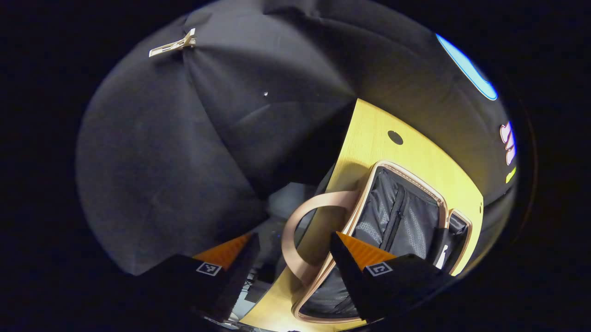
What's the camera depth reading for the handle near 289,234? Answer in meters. ~0.191 meters
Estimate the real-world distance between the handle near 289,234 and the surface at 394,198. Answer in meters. ~0.190 meters
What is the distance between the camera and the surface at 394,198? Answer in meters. ~0.222 meters
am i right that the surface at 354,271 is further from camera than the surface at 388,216 no
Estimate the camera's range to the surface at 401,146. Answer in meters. ~0.359 meters
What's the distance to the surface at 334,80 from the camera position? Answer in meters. ~0.371 meters
